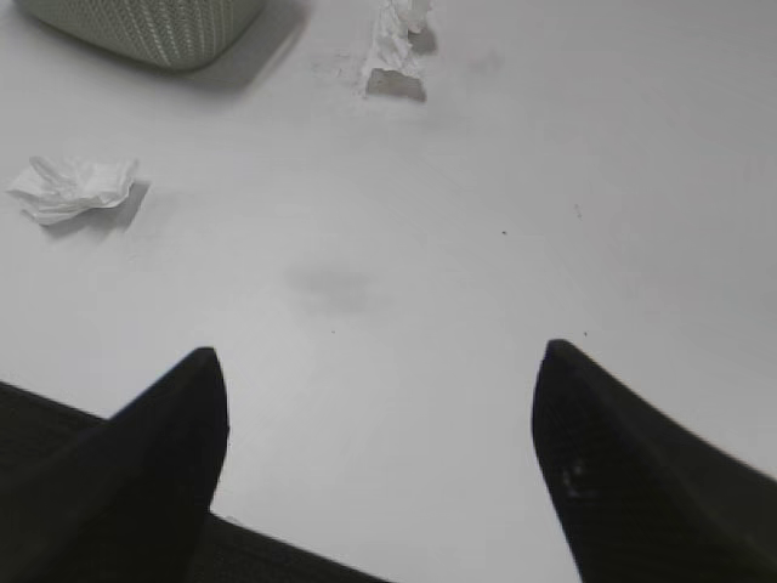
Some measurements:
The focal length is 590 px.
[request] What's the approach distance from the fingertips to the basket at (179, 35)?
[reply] roughly 33.5 cm
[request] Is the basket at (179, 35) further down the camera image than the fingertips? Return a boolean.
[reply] false
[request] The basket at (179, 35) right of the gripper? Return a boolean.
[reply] false
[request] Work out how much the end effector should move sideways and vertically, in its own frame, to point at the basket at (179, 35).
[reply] 13.2 cm left and 4.9 cm up
